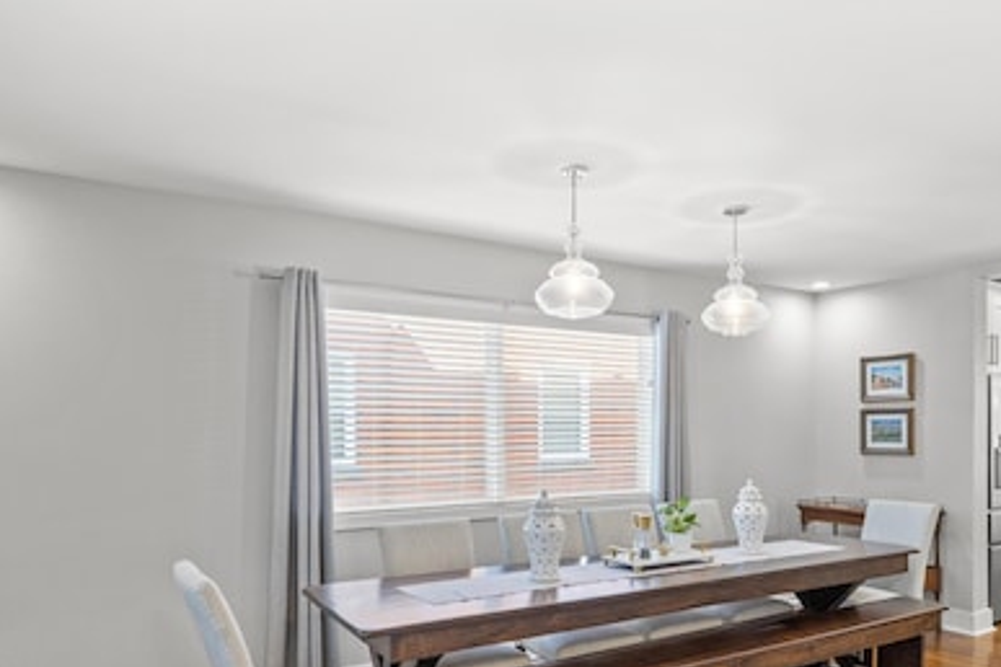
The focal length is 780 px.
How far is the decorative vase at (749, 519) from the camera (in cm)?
398.0
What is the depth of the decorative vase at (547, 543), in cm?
332.8
